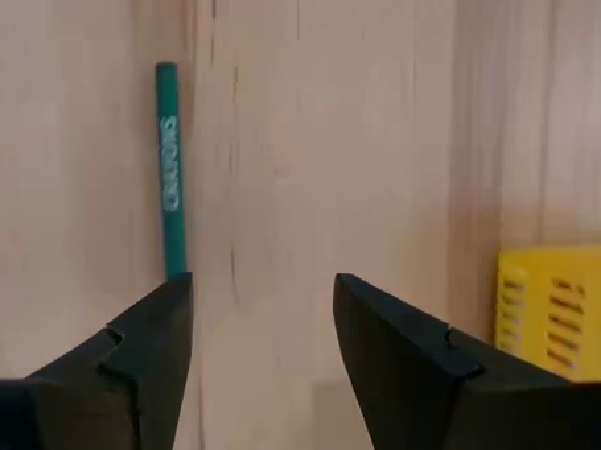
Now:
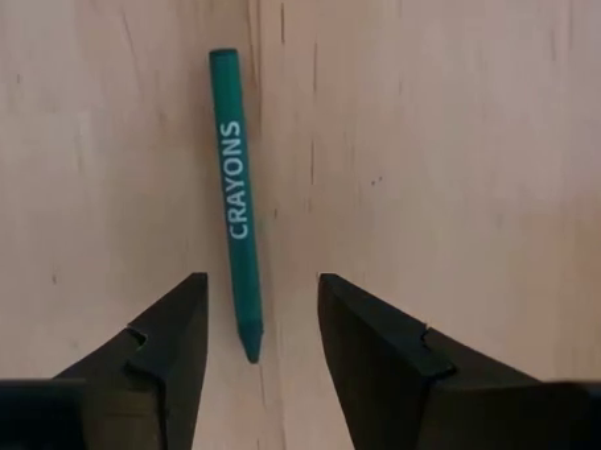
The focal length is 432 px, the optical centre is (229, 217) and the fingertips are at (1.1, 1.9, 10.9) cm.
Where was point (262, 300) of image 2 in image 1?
[192, 282]
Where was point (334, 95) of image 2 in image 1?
[249, 106]
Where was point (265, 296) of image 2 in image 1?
[194, 278]
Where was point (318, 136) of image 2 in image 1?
[237, 137]
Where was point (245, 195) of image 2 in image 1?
[177, 176]
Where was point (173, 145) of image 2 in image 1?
[123, 138]
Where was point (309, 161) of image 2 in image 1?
[229, 156]
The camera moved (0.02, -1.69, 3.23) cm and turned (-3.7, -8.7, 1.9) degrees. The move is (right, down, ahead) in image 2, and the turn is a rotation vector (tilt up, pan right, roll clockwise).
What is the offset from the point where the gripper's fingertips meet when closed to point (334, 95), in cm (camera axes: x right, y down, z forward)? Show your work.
Match in image 1: (249, 106)
Lens distortion: small
Corrected for the turn = (249, 106) rotated by (3.7, 8.7, -1.9) degrees = (312, 72)
Parallax in y = 72 - 95 = -23 px
Pixels from centre = 72 - 217 = -145 px
Depth = (focal length * move down - pixels from centre * move ahead) / parallax = (432 * (-1.69) - (-145) * 3.23) / (-23) = (-730.08 - (-468.35)) / (-23) = -261.73 / (-23) = 11.4 cm
Right of the camera = (x - centre x) * depth / focal length = (334 - 229) * 11.4 / 432 = 2.8 cm
Down from the camera = (y - centre y) * depth / focal length = (95 - 217) * 11.4 / 432 = -3.2 cm
Offset = (right, down, depth) - fingertips = (2.8, -3.2, 11.4) - (1.1, 1.9, 10.9) = (1.7, -5.1, 0.5) cm
Is that point where the fingertips would close? no
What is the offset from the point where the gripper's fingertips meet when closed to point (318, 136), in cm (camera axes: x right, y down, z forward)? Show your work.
Match in image 1: (237, 137)
Lens distortion: small
Corrected for the turn = (237, 137) rotated by (3.7, 8.7, -1.9) degrees = (301, 105)
Parallax in y = 105 - 136 = -31 px
Pixels from centre = 105 - 217 = -112 px
Depth = (focal length * move down - pixels from centre * move ahead) / parallax = (432 * (-1.69) - (-112) * 3.23) / (-31) = (-730.08 - (-361.76)) / (-31) = -368.32 / (-31) = 11.9 cm
Right of the camera = (x - centre x) * depth / focal length = (318 - 229) * 11.9 / 432 = 2.5 cm
Down from the camera = (y - centre y) * depth / focal length = (136 - 217) * 11.9 / 432 = -2.2 cm
Offset = (right, down, depth) - fingertips = (2.5, -2.2, 11.9) - (1.1, 1.9, 10.9) = (1.4, -4.1, 1.0) cm
Is that point where the fingertips would close? no
